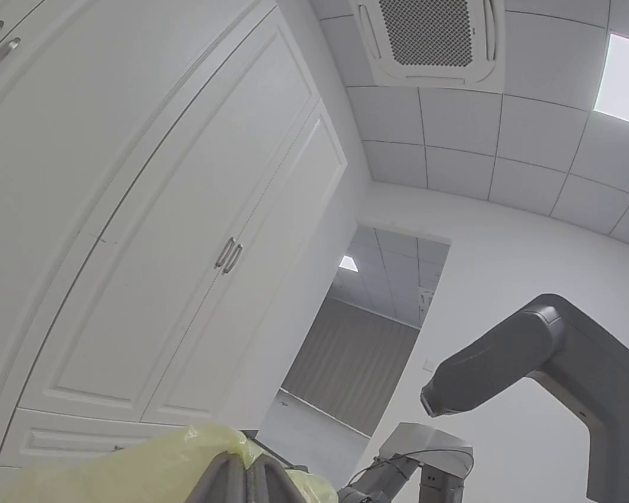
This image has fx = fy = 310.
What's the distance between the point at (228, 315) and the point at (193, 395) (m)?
approx 0.315 m
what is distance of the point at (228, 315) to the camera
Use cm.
100.9 cm, roughly.
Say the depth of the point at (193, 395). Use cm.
Around 93.5 cm.
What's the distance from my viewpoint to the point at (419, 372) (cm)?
Somewhere near 231.9 cm.
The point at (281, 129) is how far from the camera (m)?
1.035 m from the camera.
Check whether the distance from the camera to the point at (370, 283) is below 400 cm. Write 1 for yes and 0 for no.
0
